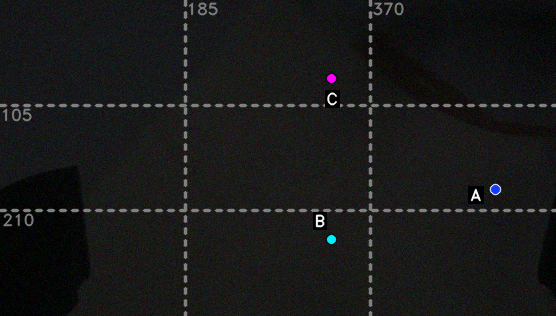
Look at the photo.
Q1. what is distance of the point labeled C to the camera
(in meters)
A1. 0.292 m.

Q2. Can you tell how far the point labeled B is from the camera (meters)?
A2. 0.211 m.

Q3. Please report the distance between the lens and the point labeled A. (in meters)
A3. 0.246 m.

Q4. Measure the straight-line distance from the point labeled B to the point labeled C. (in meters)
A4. 0.117 m.

